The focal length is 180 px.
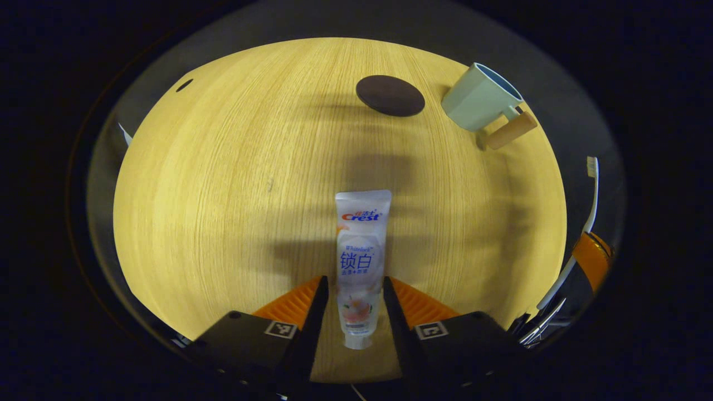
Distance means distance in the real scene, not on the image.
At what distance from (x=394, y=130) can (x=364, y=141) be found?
0.135 feet

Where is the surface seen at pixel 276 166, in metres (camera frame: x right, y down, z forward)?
(-0.078, -0.042, 0.159)

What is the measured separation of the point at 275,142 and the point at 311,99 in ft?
0.26

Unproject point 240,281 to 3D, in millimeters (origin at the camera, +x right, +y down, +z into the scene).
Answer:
(-118, 91, 138)

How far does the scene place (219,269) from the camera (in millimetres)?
136

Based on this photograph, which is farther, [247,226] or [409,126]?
[409,126]

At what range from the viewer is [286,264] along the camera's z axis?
0.15m

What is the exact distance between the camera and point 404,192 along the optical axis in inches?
6.85

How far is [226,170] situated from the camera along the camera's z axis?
15.0cm

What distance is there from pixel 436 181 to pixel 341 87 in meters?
0.18

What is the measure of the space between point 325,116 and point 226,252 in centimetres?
19.7

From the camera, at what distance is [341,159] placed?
17.0 centimetres

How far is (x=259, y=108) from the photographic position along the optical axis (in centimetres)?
16.4

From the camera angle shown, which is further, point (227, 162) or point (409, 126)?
point (409, 126)

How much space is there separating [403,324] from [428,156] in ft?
0.60

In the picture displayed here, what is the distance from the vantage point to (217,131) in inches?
5.93

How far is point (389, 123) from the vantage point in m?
0.18

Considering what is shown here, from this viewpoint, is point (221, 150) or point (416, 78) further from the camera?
point (416, 78)

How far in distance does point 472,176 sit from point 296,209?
0.21 meters

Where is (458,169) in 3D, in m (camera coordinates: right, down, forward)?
(0.124, -0.047, 0.186)

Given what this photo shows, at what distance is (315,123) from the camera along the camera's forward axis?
0.568 feet
